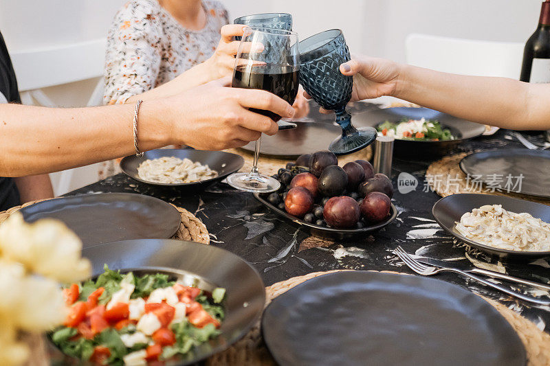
the black dinner plate near 388,324 depth - 81.5 centimetres
measured depth of the woven straw placemat near 280,163 - 132.6 centimetres
distance camera to the black bowl of plums near 333,197 - 101.6 centimetres
